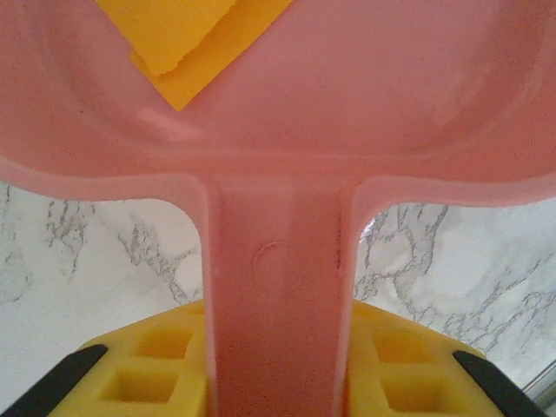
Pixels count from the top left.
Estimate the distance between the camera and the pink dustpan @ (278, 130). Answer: I'd say 8.9 cm.
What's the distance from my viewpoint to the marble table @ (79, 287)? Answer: It's 13.3 cm away.
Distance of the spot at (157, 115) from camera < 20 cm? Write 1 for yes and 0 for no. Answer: 1
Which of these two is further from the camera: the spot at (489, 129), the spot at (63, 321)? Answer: The farther one is the spot at (63, 321).
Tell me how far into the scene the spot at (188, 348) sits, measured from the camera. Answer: I'd say 6.3 cm.
